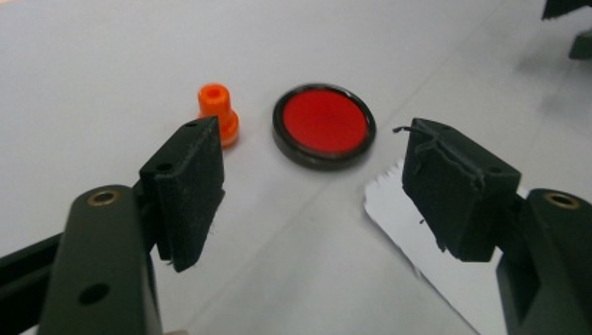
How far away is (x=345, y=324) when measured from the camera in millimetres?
146

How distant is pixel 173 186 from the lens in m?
0.076

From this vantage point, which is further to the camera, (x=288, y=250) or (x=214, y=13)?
(x=214, y=13)

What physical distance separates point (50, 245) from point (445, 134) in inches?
4.37

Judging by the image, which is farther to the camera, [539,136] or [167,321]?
[539,136]

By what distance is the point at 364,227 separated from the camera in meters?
0.175

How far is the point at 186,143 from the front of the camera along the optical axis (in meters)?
0.091

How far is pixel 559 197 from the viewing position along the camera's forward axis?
74mm

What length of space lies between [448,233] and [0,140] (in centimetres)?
23.5

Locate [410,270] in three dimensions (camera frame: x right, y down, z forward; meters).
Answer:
(0.061, 0.055, 0.165)

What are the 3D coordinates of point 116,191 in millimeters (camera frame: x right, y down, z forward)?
(-45, 6, 76)

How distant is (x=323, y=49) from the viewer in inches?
10.48

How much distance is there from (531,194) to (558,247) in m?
0.019

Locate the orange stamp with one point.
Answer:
[220, 116]

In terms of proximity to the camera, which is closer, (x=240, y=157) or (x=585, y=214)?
(x=585, y=214)

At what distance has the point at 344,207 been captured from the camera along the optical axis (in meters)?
0.182

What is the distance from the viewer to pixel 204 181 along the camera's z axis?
95 mm

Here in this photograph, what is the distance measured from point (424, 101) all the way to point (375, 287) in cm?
15.5
